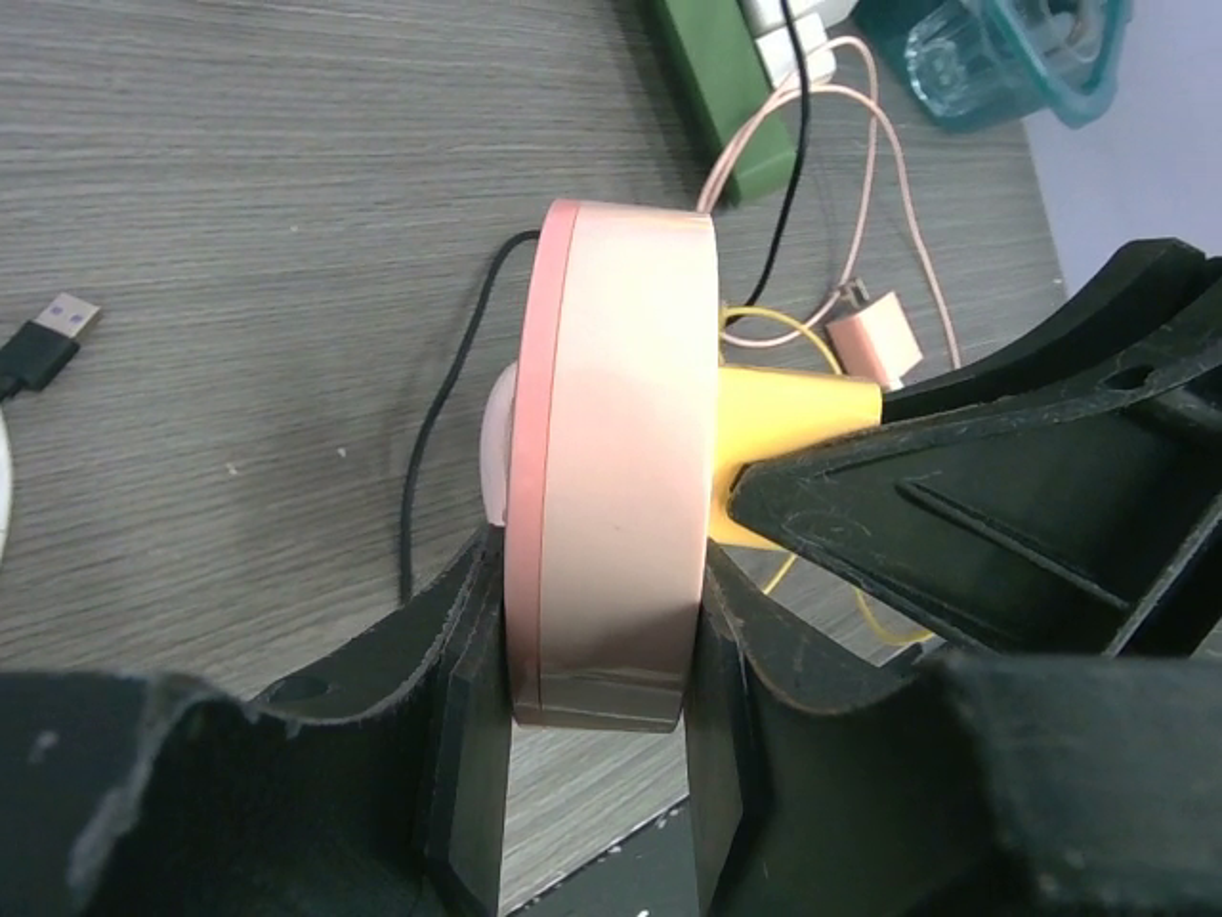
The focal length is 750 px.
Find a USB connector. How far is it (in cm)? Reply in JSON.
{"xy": [44, 344], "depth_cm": 20.2}
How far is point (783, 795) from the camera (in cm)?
6.3
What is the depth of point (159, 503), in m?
0.220
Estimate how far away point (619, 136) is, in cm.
34.5
